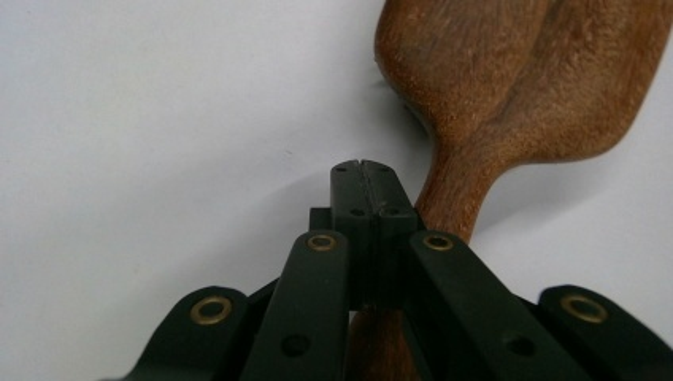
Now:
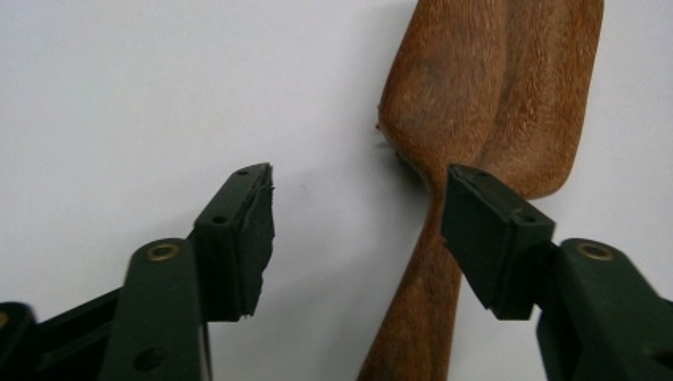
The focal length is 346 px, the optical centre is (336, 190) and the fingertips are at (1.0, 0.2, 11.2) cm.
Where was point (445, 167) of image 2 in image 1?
[455, 115]
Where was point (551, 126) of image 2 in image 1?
[615, 59]
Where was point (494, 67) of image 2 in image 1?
out of view
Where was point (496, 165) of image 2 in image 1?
[526, 115]
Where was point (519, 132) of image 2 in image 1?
[566, 68]
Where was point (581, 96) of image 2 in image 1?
[667, 14]
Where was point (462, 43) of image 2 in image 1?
out of view
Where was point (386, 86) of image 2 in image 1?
[387, 2]
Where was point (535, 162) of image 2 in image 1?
[583, 111]
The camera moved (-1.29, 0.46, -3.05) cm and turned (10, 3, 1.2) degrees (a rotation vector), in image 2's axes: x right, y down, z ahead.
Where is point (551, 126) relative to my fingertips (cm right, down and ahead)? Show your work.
In image 1: (615, 59)
Lens distortion: small
With the camera's turn undone = (615, 59) rotated by (-10, -3, -1.2) degrees = (572, 123)
Shift in x = 572 - 551 = 21 px
Pixels from centre = 572 - 336 = 236 px
Depth = (focal length * move right - pixels from centre * move ahead) / shift = (346 * (-1.29) - 236 * (-3.05)) / 21 = (-446.34 - (-719.8)) / 21 = 273.46 / 21 = 13.0 cm
Right of the camera ≈ 8.2 cm
Down from the camera ≈ -2.5 cm
Offset = (right, down, depth) - fingertips = (8.2, -2.5, 13.0) - (1.0, 0.2, 11.2) = (7.2, -2.7, 1.8) cm
Between the fingers? no
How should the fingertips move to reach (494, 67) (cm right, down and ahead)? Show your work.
In image 1: out of view, so can't triangulate
Depth by eye ≈ 13.9 cm
Right of the camera = (x - centre x) * depth / focal length = (494 - 336) * 13.9 / 346 = 6.3 cm
Down from the camera = (y - centre y) * depth / focal length = (67 - 190) * 13.9 / 346 = -4.9 cm
Offset = (right, down, depth) - fingertips = (6.3, -4.9, 13.9) - (1.0, 0.2, 11.2) = (5.3, -5.1, 2.7) cm
Between the fingers? no
